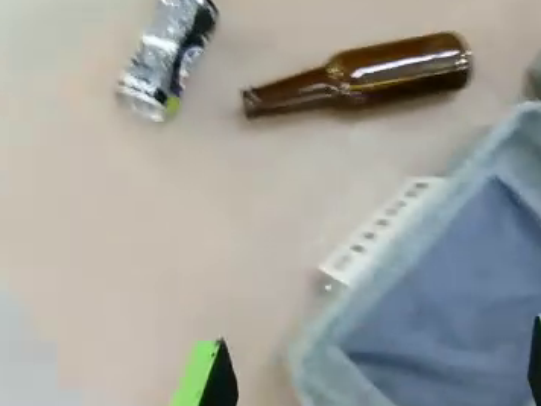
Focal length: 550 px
Q: Give the depth of the dark can @ (166, 53) relative to the camera.
A: Roughly 0.430 m from the viewpoint.
Q: Need depth of the spot at (435, 29) from the camera.
A: 0.481 m, roughly.
Q: depth from camera for the spot at (470, 19)
A: The spot at (470, 19) sits about 0.484 m away.
Q: Where along the depth axis is the spot at (140, 371), counting from the camera?
A: Maybe 0.425 m.
Q: Checking: how far is the spot at (528, 110) from my camera right now?
A: Maybe 0.378 m.
